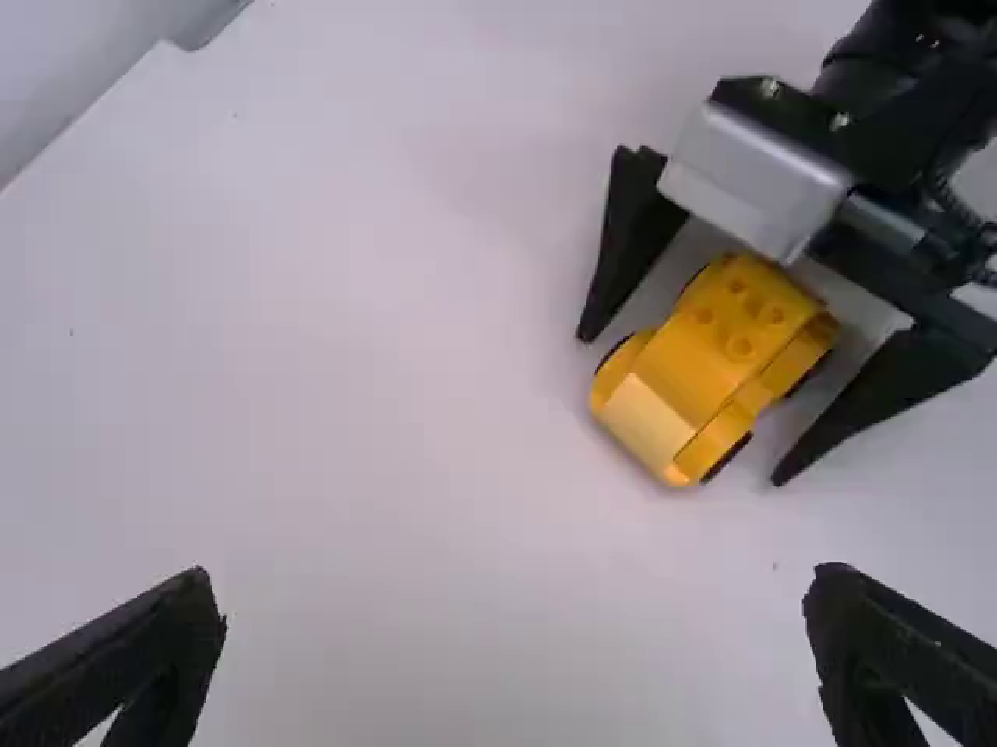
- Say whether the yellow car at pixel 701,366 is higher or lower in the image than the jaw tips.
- Higher
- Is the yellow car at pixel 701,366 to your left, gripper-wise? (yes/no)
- No
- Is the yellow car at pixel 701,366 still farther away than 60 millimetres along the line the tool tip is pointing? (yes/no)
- Yes
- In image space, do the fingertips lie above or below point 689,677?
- Above
